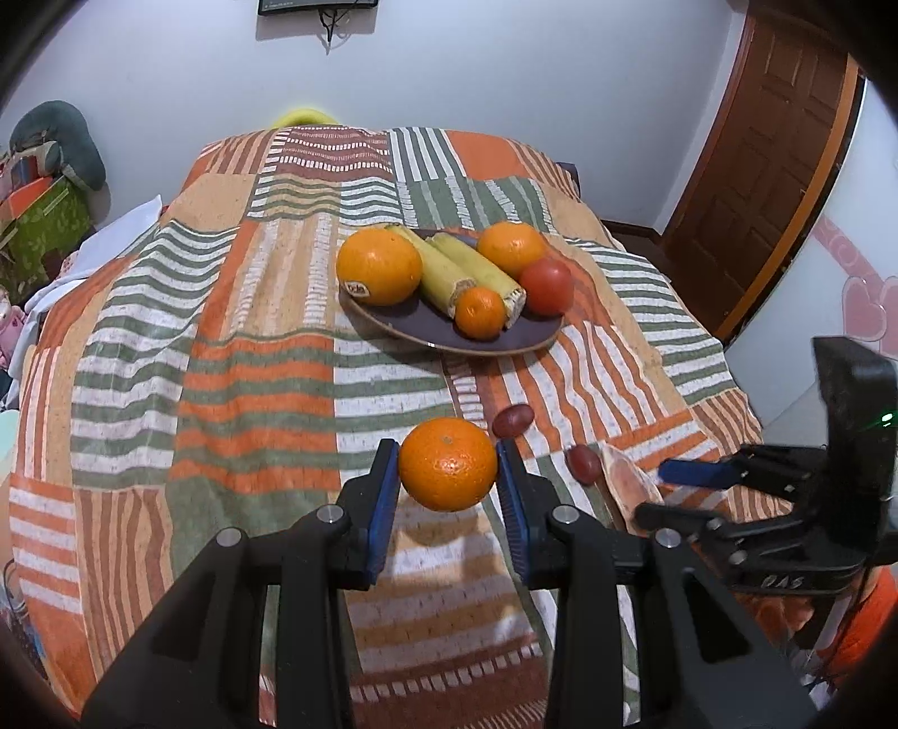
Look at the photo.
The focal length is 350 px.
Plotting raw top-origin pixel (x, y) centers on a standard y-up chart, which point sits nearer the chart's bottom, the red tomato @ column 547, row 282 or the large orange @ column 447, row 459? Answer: the red tomato
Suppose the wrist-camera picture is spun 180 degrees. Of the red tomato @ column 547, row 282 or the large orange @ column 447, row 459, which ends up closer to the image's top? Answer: the large orange
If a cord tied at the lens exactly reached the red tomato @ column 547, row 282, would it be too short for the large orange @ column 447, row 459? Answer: no
